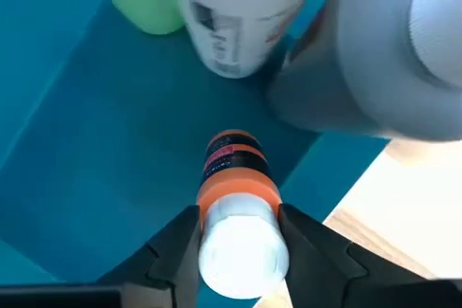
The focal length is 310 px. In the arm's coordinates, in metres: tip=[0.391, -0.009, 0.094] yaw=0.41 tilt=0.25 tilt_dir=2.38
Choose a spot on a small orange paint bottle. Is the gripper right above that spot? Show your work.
Small orange paint bottle: at (243, 256)
Where the gripper would land: (246, 220)
Offset right in the image ~ 0.000 m
Offset up in the image ~ -0.005 m
Image right, in the arm's axes = (cos(yaw), sin(yaw)) = (cos(0.41), sin(0.41)) = (0.917, 0.399)
Image up, in the arm's axes = (-sin(yaw), cos(yaw)) = (-0.399, 0.917)
Move = offset right * image right + offset up * image up = 0.000 * (0.917, 0.399) + (-0.005) * (-0.399, 0.917) = (0.002, -0.005) m
Goal = tip + move = (0.391, -0.009) + (0.002, -0.005) = (0.393, -0.014) m
Distance to move = sqrt(0.002**2 + (-0.005)**2) = 0.005 m
Lined up (within 0.02 m)? 0.005 < 0.02, so yes
